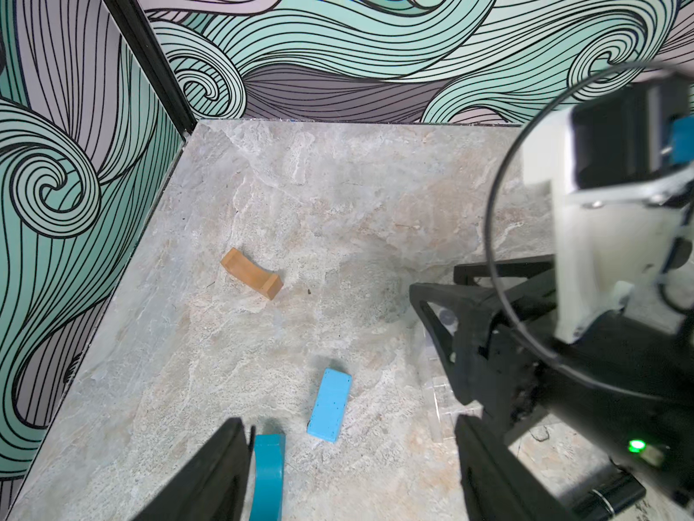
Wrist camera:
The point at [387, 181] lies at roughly 45 centimetres from the camera.
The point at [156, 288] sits 37 centimetres from the camera.
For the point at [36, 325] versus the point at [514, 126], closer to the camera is the point at [36, 325].
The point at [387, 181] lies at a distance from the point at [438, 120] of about 18 centimetres.
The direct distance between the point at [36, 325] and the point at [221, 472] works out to 40 centimetres.
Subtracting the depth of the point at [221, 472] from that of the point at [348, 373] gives 24 centimetres.
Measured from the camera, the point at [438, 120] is 54 centimetres away.
